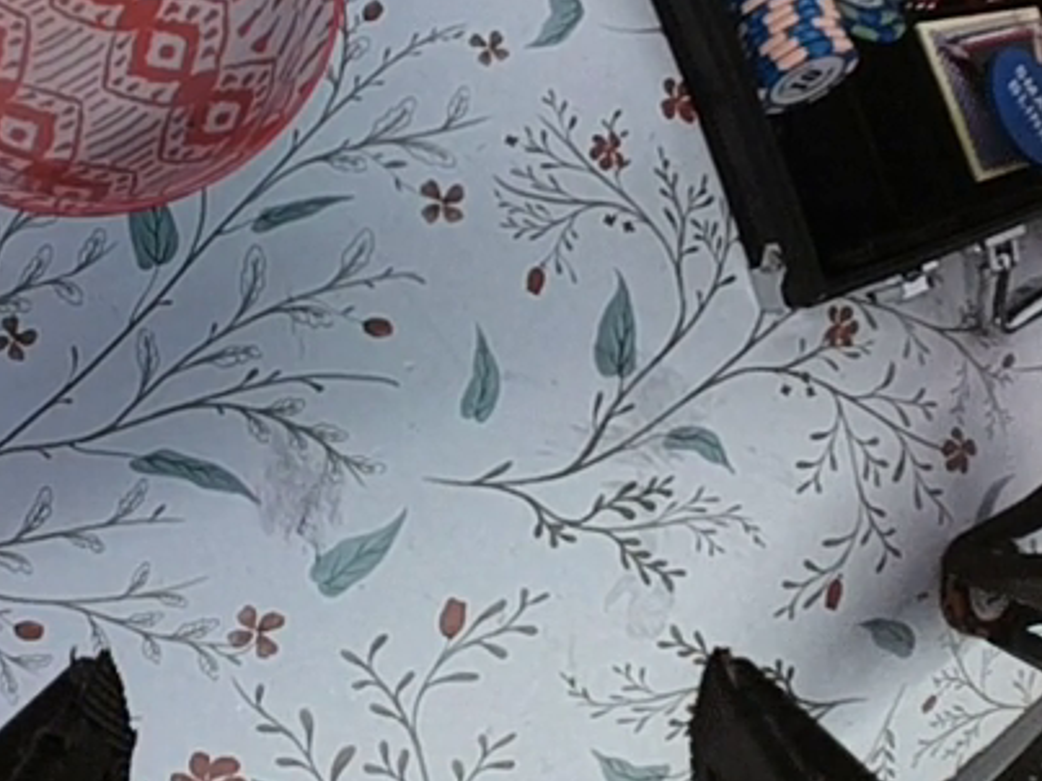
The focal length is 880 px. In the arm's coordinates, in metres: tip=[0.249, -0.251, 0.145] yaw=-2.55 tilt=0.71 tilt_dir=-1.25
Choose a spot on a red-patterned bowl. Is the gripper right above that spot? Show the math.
Red-patterned bowl: at (102, 16)
Spot straight below the gripper: (295, 572)
Gap right in the picture ≈ -0.062 m
Gap up in the picture ≈ 0.154 m
Picture right, in the arm's axes = (cos(yaw), sin(yaw)) = (cos(-2.55), sin(-2.55)) = (-0.830, -0.558)
Picture up, in the arm's axes = (-sin(yaw), cos(yaw)) = (0.558, -0.830)
Move = gap right × picture right + gap up × picture up = -0.062 × (-0.830, -0.558) + 0.154 × (0.558, -0.830) = (0.137, -0.093) m
New position = tip + move = (0.249, -0.251) + (0.137, -0.093) = (0.386, -0.344) m
Distance to move = √(0.137² + (-0.093)²) = 0.166 m
Lined up (within 0.02 m)? 0.166 ≥ 0.02, so no
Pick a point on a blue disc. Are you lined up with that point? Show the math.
Blue disc: at (1027, 99)
Spot straight below the gripper: (295, 572)
Gap right in the picture ≈ 0.263 m
Gap up in the picture ≈ 0.152 m
Picture right, in the arm's axes = (cos(yaw), sin(yaw)) = (cos(-2.55), sin(-2.55)) = (-0.830, -0.558)
Picture up, in the arm's axes = (-sin(yaw), cos(yaw)) = (0.558, -0.830)
Move = gap right × picture right + gap up × picture up = 0.263 × (-0.830, -0.558) + 0.152 × (0.558, -0.830) = (-0.133, -0.273) m
New position = tip + move = (0.249, -0.251) + (-0.133, -0.273) = (0.116, -0.524) m
Distance to move = √((-0.133)² + (-0.273)²) = 0.304 m
Lined up (within 0.02 m)? 0.304 ≥ 0.02, so no
